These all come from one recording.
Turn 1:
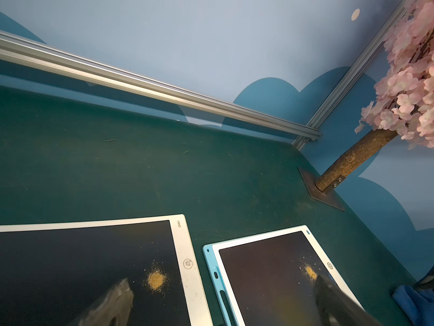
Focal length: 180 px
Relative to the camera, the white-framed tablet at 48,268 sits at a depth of 18.2 cm.
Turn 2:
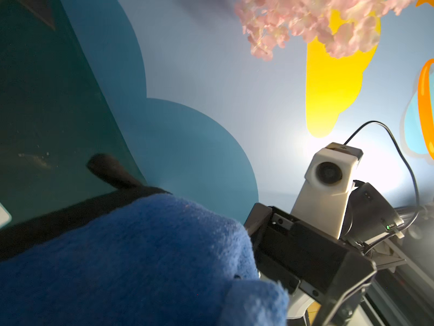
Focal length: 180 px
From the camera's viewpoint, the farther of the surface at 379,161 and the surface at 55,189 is the surface at 379,161.
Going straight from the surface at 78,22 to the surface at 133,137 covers 24.0 cm.
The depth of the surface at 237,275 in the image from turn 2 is 7.2 cm.
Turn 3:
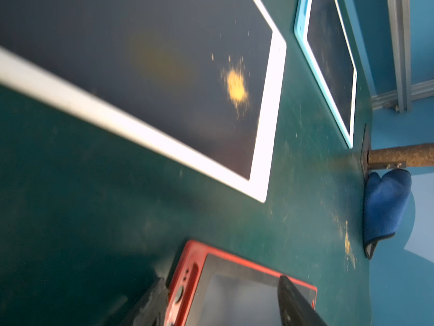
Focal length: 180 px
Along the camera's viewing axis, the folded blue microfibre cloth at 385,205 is 42.9 cm out.
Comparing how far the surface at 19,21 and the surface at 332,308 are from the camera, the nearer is the surface at 19,21.
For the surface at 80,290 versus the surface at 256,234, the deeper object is the surface at 256,234.
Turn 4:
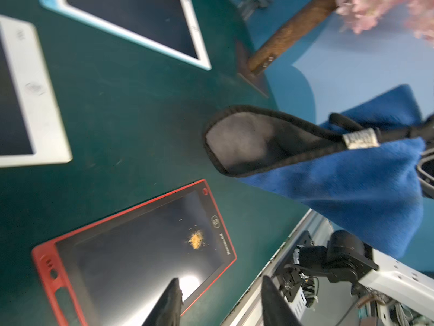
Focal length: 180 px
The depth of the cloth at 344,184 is 16.1 cm.
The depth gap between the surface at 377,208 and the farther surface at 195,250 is 10.9 cm.
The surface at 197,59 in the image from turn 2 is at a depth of 44.6 cm.
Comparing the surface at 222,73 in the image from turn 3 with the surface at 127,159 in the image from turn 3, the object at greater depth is the surface at 222,73 in the image from turn 3.
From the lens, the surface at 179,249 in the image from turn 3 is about 9.8 cm away.
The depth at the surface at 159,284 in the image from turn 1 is 21.1 cm.
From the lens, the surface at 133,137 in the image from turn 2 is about 50.2 cm away.
